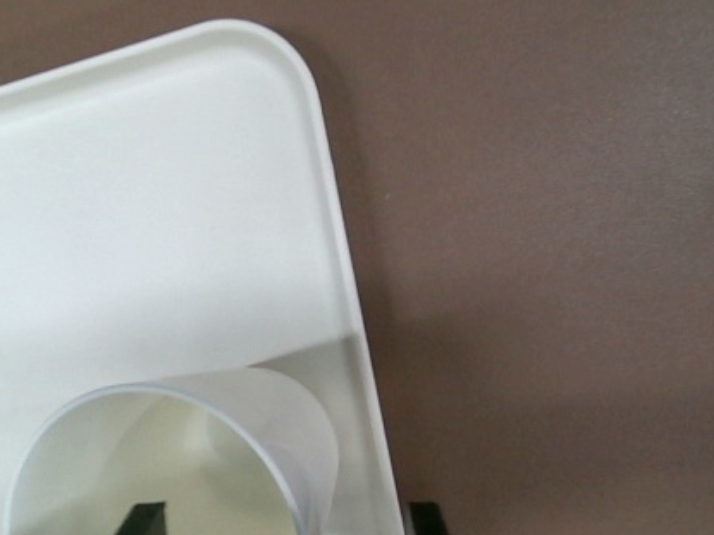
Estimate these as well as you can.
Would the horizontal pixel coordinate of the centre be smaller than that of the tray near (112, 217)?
no
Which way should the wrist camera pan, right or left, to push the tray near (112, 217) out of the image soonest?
right
